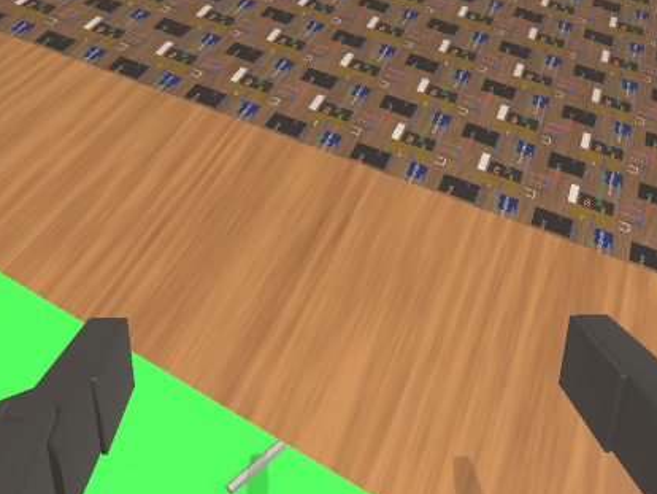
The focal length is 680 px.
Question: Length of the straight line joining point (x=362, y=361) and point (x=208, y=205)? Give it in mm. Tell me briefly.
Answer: Around 138 mm, point to point.

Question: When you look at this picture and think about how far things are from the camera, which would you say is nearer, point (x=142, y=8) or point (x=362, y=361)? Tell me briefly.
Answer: Point (x=362, y=361), it seems.

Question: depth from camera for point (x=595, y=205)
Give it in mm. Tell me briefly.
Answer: Its depth is about 1860 mm.

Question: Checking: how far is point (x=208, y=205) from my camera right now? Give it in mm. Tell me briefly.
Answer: Estimated at 414 mm.

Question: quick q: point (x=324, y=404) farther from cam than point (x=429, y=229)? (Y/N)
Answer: N

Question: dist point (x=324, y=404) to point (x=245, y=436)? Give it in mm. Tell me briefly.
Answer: I get 43 mm.

